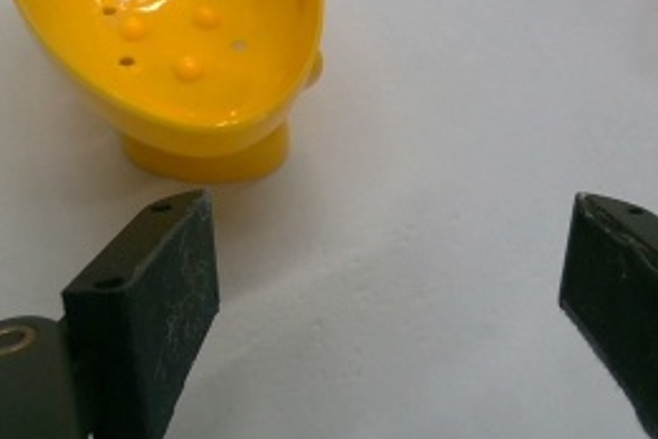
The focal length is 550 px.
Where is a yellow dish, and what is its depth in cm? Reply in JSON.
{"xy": [175, 21], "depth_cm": 16.0}
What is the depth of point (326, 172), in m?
0.17
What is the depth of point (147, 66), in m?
0.15
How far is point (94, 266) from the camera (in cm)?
7.8
